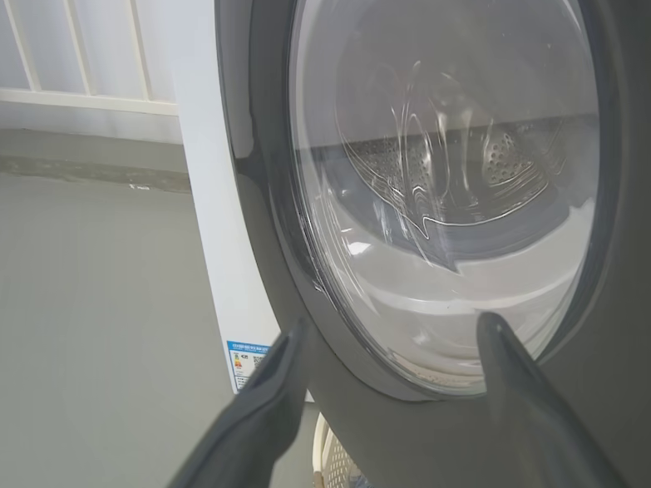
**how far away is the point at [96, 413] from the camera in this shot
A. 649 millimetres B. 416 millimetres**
A.

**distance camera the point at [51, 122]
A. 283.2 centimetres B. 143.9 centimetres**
B.

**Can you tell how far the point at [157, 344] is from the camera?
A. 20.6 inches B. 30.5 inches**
B.

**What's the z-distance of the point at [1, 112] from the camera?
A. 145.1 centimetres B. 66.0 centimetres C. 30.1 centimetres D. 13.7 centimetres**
A.

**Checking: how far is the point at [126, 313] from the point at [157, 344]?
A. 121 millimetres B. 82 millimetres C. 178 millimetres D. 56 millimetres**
A.

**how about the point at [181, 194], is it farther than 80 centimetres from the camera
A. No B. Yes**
B.

